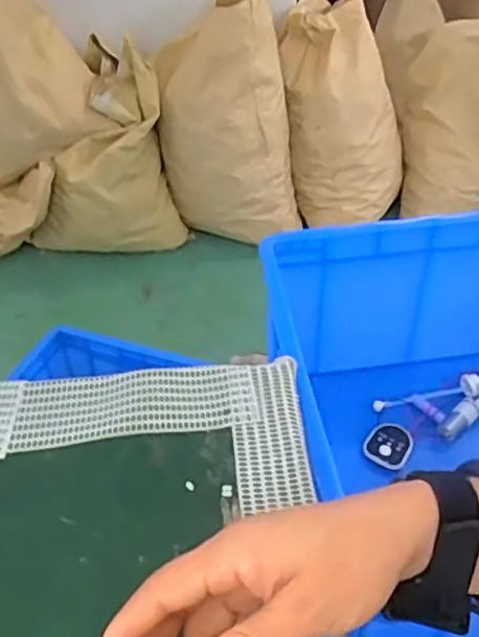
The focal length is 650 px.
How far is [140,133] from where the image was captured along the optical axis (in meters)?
1.547

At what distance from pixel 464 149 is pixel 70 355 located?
1.091m

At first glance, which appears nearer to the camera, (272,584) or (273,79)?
(272,584)

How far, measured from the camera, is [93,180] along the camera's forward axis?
62.06 inches

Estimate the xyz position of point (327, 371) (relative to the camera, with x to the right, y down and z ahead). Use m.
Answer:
(0.115, 0.068, 0.852)

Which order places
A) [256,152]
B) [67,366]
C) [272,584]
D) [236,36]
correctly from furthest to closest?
[256,152], [236,36], [67,366], [272,584]

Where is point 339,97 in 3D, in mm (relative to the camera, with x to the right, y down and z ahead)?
(242, -537, 1561)

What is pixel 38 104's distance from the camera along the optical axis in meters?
1.529

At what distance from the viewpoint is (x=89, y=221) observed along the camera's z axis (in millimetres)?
1704

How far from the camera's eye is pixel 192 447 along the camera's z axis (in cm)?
44.6

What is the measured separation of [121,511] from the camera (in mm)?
413

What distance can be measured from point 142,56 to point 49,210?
0.464m

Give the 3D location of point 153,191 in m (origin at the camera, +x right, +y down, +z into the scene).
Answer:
(-0.226, -0.333, 1.692)

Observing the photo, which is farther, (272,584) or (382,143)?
(382,143)

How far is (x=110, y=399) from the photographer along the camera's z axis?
47.6 centimetres

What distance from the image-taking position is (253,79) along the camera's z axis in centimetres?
150.5

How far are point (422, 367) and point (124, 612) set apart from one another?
648mm

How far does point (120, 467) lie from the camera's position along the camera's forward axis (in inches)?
17.08

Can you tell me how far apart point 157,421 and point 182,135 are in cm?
125.8

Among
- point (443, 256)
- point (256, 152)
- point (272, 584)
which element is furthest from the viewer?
point (256, 152)

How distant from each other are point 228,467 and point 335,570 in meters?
0.162

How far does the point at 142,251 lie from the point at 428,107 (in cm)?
84.7

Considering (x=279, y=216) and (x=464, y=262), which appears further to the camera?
(x=279, y=216)
